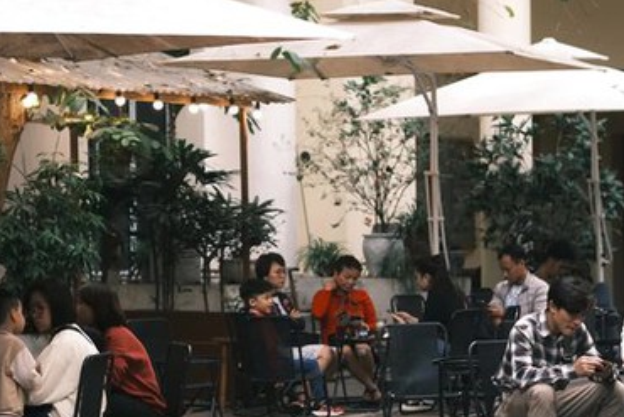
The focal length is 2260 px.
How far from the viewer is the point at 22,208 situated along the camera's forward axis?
16.2m

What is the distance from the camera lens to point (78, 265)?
16239mm

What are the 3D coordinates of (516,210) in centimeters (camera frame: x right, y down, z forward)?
(215, 2, 2376)

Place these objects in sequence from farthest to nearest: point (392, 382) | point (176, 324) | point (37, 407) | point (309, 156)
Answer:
point (309, 156) → point (176, 324) → point (392, 382) → point (37, 407)

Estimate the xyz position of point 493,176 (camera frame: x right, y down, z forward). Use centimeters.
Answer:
(191, -34, 2386)

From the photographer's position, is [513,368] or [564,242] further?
[564,242]

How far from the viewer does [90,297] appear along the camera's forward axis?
44.3 ft

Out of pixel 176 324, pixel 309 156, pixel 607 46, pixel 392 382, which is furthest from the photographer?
pixel 607 46

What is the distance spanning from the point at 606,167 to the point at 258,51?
40.7 ft

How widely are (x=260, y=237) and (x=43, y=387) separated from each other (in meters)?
6.41

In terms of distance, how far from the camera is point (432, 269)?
57.6ft

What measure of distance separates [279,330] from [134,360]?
3.56 metres

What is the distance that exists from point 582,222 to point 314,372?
6.59 m

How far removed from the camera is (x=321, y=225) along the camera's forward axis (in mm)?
24308

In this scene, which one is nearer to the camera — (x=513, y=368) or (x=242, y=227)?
(x=513, y=368)

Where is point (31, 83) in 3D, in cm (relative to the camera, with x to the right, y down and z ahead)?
(-196, -87, 1571)

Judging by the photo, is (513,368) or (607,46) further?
(607,46)

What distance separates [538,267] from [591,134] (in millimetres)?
2885

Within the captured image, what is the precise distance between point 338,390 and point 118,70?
157 inches

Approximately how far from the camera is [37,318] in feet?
43.1

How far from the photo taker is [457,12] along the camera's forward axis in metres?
27.8

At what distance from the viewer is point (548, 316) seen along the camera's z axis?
1316 cm

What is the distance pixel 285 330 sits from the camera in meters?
16.8
